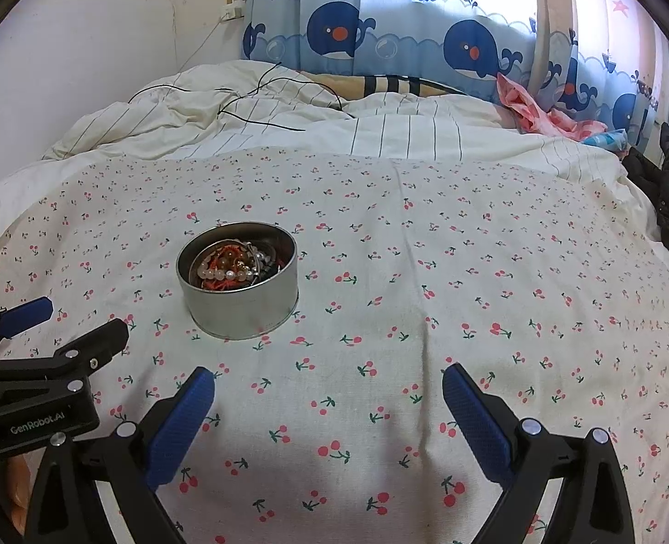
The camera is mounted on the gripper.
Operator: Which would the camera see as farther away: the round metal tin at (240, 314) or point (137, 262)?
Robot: Point (137, 262).
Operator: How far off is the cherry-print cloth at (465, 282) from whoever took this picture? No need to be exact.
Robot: 9 inches.
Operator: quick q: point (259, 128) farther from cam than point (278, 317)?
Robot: Yes.
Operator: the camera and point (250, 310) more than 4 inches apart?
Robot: Yes.
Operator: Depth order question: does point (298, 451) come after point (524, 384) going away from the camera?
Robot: No.
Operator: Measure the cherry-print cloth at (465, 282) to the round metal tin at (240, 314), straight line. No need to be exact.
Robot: 7 inches.
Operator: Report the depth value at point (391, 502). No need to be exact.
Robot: 4 inches.
